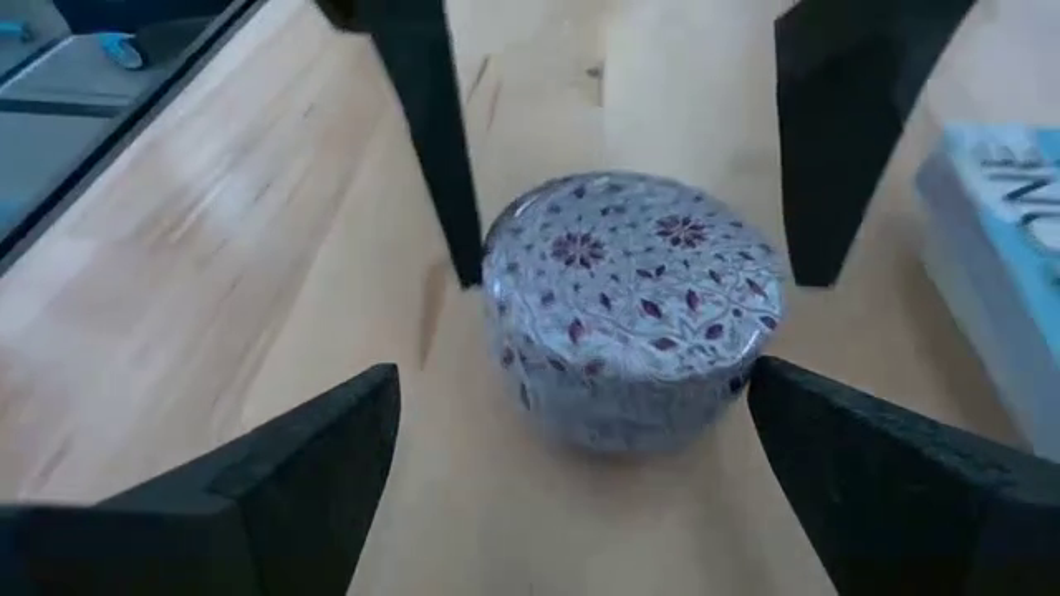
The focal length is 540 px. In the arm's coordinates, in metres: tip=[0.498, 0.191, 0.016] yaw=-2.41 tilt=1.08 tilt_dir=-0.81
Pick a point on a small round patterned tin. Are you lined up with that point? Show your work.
Small round patterned tin: pixel (631, 298)
Where the gripper would land if lowered vertically: (580, 385)
Offset right in the image: about 0.010 m
Offset up in the image: about 0.007 m
Image right, in the arm's axes = (cos(yaw), sin(yaw)) = (cos(-2.41), sin(-2.41)) = (-0.744, -0.668)
Image up, in the arm's axes = (-sin(yaw), cos(yaw)) = (0.668, -0.744)
Move = offset right * image right + offset up * image up = 0.010 * (-0.744, -0.668) + 0.007 * (0.668, -0.744) = (-0.003, -0.012) m
New position = tip + move = (0.498, 0.191) + (-0.003, -0.012) = (0.495, 0.179) m
Length of the move = sqrt((-0.003)^2 + (-0.012)^2) = 0.012 m
Lined up (within 0.02 m)? 0.012 < 0.02, so yes
